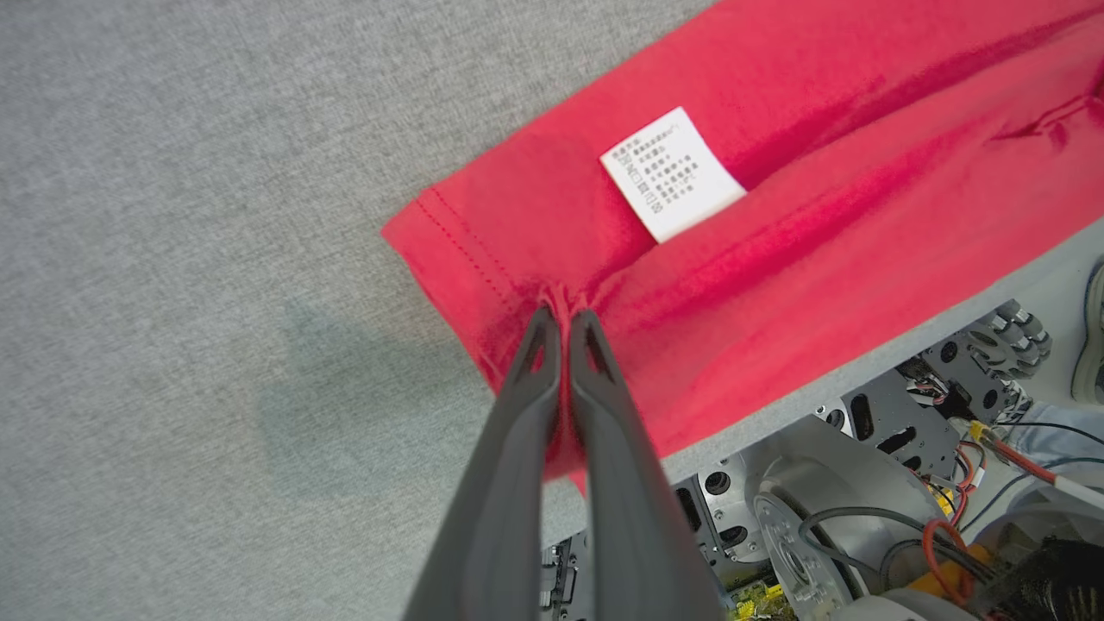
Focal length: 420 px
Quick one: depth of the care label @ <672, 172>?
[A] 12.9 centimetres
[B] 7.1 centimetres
[A]
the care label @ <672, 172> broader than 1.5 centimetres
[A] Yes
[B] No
[A]
